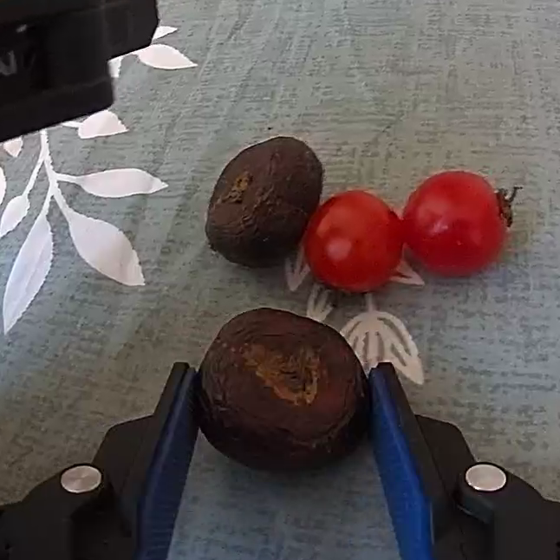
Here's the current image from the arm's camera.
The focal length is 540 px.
1. how wide the dark brown wrinkly fruit located at (282, 383) is?
Just about 1.4 inches.
2. How far does the dark brown wrinkly fruit located at (282, 383) lie from the point of view of this shot?
The camera is 4.3 inches from the dark brown wrinkly fruit located at (282, 383).
